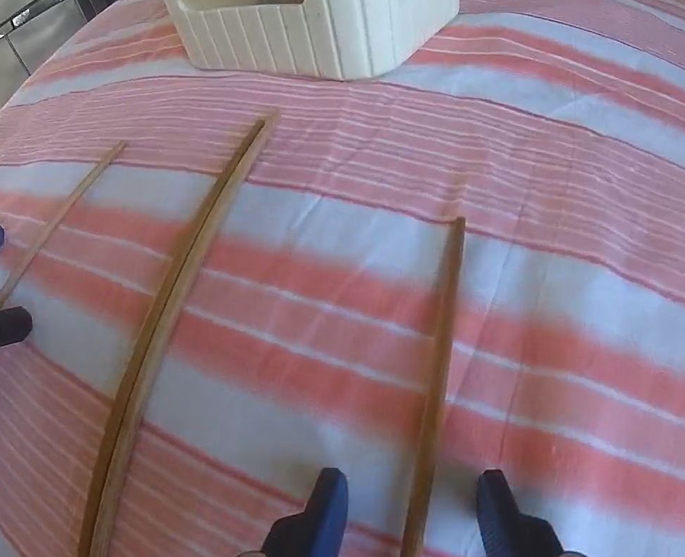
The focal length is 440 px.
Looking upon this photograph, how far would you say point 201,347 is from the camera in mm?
152

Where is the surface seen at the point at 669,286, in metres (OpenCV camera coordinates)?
(0.119, -0.003, 0.128)

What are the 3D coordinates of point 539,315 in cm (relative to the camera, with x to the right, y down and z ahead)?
(6.4, 1.1, 13.3)

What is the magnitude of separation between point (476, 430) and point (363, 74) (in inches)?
7.25

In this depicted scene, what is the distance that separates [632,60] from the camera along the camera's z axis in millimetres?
203

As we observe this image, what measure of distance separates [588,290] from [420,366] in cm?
6.5

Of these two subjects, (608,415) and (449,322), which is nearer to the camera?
(608,415)

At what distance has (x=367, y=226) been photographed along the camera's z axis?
6.49 inches

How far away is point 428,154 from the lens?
0.590 feet

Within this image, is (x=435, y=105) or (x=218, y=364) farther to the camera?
(x=435, y=105)

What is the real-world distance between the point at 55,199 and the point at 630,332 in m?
0.306

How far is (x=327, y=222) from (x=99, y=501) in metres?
0.137

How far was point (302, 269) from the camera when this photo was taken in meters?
0.160

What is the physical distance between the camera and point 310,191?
0.590ft

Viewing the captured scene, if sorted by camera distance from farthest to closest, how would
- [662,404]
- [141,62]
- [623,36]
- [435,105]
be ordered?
1. [141,62]
2. [623,36]
3. [435,105]
4. [662,404]

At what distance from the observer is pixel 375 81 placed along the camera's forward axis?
21.5 centimetres

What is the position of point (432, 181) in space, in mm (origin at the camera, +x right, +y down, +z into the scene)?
(35, -40, 171)

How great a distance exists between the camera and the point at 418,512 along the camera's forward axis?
0.110 m

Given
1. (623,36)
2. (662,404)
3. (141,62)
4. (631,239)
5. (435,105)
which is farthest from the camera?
(141,62)

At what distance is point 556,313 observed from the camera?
0.132 metres

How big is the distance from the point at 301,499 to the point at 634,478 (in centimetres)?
10.3

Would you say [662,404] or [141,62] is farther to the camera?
[141,62]

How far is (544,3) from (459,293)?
257 millimetres
